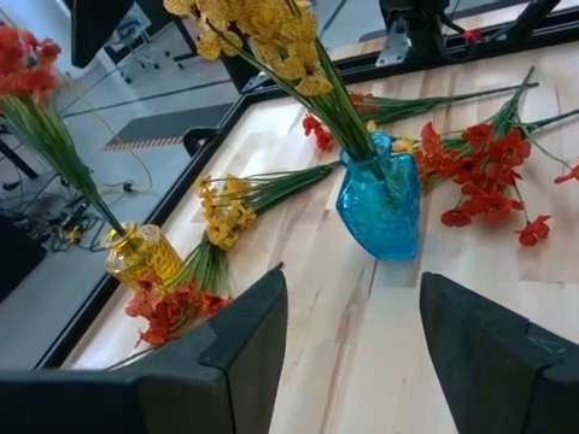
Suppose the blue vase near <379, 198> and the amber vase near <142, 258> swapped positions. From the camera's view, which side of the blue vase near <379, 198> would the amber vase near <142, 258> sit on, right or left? right
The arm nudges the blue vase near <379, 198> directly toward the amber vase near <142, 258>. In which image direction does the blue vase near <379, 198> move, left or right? left
